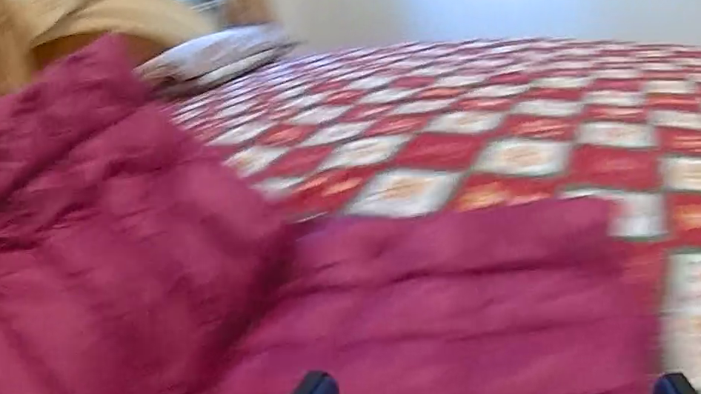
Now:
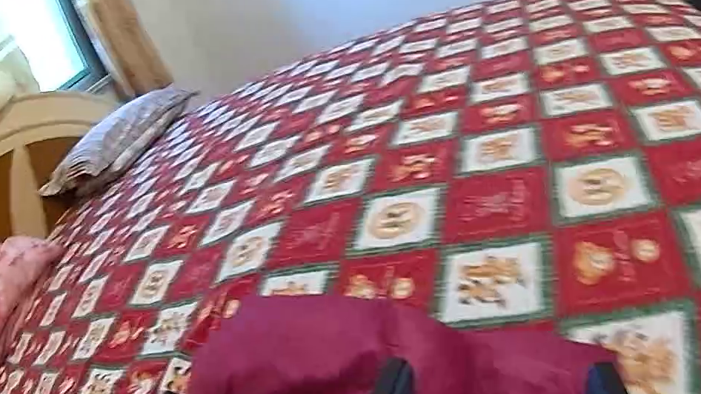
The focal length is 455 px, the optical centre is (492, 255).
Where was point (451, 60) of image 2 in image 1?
[569, 71]
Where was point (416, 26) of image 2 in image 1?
[538, 41]
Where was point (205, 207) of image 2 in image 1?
[316, 115]
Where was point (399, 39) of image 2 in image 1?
[521, 47]
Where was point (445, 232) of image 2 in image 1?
[571, 169]
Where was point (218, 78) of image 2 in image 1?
[318, 40]
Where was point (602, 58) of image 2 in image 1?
out of view
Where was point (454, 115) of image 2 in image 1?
[576, 104]
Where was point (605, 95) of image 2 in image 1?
out of view
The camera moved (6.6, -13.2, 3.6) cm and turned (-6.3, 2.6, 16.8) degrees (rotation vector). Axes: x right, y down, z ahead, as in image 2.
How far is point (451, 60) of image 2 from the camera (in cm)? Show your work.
In image 1: (569, 71)
Lens distortion: too large to triangulate
Depth ≈ 79.2 cm
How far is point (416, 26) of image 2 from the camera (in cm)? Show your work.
In image 1: (538, 41)
Lens distortion: too large to triangulate
Depth ≈ 111.2 cm
